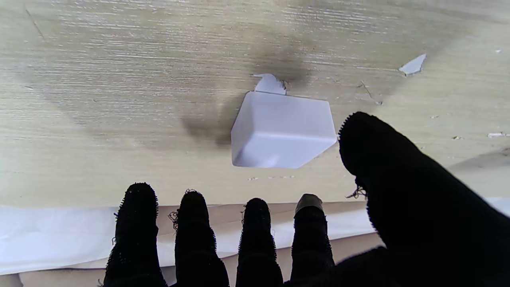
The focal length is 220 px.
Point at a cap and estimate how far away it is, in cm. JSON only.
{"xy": [280, 130], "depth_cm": 12.7}
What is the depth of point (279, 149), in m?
0.138
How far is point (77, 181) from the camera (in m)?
0.296
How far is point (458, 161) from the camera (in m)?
0.276
